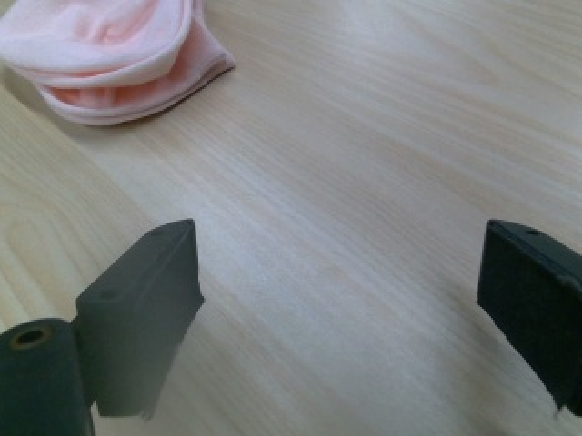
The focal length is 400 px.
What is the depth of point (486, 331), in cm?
10.9
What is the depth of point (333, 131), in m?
0.152
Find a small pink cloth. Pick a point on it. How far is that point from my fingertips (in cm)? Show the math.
Where the fingertips would meet: at (336, 240), depth ~ 11.2 cm
Small pink cloth: at (113, 57), depth ~ 14.1 cm
Forward = object depth - fingertip depth = 14.1 - 11.2 = 2.9 cm
Right of the fingertips ~ -7.8 cm
Down from the fingertips ~ -6.4 cm
Total distance = sqrt(forward**2 + right**2 + down**2) = sqrt(2.9**2 + (-7.8)**2 + (-6.4)**2) = 10.5 cm
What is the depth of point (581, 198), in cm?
12.8
